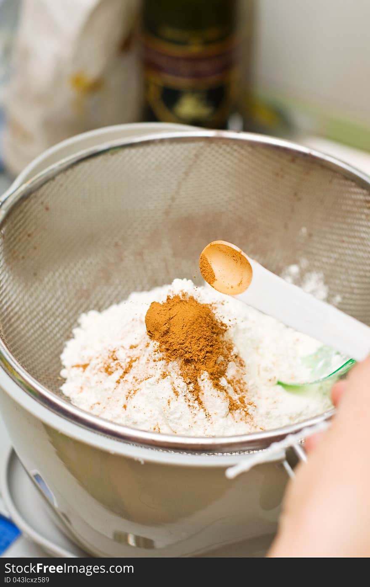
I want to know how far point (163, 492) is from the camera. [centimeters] Its depth is about 33.4 centimeters.
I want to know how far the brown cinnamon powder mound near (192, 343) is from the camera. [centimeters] Its depth is about 38.3 centimeters.
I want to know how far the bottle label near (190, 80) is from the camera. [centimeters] Its depth is about 61.5 centimeters.
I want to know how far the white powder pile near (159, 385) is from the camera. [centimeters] Its depth is about 38.3 centimeters.
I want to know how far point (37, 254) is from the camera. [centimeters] Its depth is about 45.3 centimeters.
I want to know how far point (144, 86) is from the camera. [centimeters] Its depth is about 65.5 centimeters.
